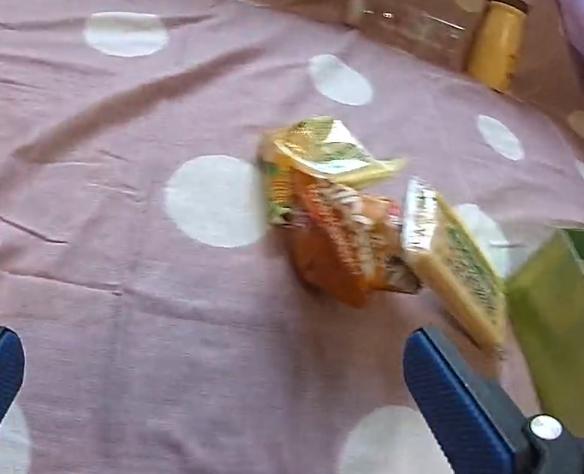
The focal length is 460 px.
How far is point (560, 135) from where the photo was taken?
568 mm

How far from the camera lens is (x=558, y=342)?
25.3 cm

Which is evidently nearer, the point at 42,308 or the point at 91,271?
the point at 42,308

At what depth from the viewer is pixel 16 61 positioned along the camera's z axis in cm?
25.8

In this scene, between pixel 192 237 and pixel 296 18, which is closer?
pixel 192 237

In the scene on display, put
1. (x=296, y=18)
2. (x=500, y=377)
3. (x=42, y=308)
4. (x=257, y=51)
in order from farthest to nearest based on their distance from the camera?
(x=296, y=18), (x=257, y=51), (x=500, y=377), (x=42, y=308)

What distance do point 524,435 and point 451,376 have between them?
2.4cm

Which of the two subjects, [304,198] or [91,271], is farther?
[304,198]

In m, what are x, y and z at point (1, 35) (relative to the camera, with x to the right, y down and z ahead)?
(-0.214, -0.150, 0.266)

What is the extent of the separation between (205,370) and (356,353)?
8.1 cm

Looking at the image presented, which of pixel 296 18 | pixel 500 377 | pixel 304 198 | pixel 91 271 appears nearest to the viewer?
pixel 91 271

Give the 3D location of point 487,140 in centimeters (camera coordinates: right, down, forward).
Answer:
(21.0, -9.7, 44.6)

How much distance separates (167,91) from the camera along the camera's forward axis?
0.298 metres

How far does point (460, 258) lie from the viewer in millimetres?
247

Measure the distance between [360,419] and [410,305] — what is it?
8.3 centimetres

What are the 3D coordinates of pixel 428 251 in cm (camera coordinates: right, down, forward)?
(6.9, 0.8, 22.3)

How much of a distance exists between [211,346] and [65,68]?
0.711 ft

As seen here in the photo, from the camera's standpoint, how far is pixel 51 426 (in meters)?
0.154

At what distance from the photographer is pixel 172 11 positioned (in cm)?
37.1

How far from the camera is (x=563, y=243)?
25.6 centimetres

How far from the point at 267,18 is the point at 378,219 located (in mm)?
304

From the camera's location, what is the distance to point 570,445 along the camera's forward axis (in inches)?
2.65

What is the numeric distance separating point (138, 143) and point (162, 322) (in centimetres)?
11.8
